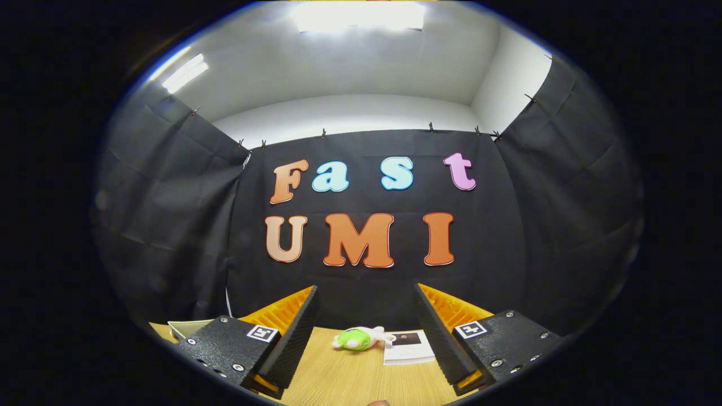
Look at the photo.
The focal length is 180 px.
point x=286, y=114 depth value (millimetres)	1835
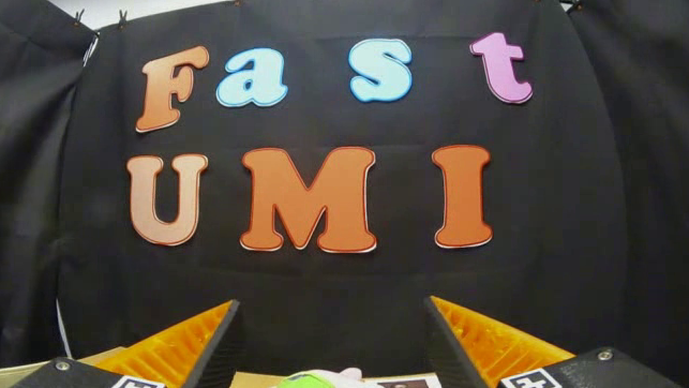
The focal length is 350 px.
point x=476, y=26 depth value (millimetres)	1074
